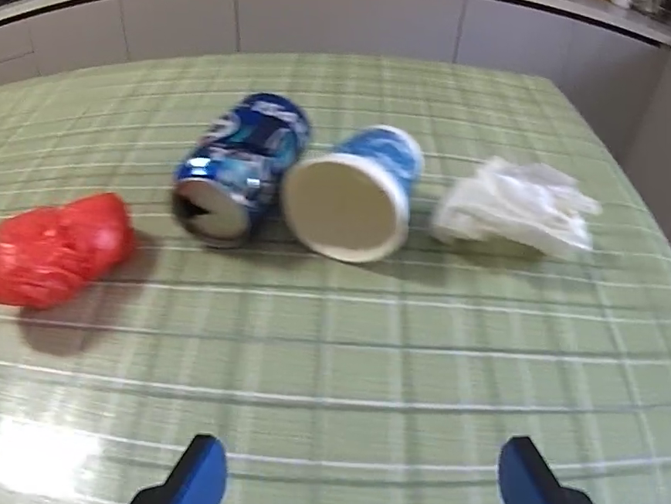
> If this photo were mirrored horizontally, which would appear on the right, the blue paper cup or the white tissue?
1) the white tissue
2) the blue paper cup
2)
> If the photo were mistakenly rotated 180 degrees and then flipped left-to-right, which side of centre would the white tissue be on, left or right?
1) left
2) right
2)
